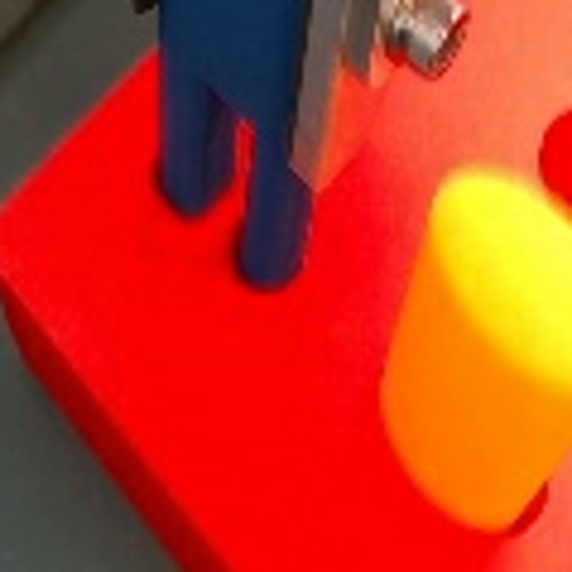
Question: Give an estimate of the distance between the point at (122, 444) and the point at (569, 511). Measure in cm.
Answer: My estimate is 9.2 cm.

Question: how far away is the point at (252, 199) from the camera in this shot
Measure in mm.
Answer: I'd estimate 156 mm.

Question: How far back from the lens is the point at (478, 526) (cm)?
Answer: Estimated at 15.6 cm.

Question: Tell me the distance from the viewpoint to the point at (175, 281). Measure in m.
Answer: It's about 0.173 m away.

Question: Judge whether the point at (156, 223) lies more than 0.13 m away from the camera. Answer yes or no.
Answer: Yes.

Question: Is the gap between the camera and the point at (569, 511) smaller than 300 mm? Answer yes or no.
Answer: Yes.

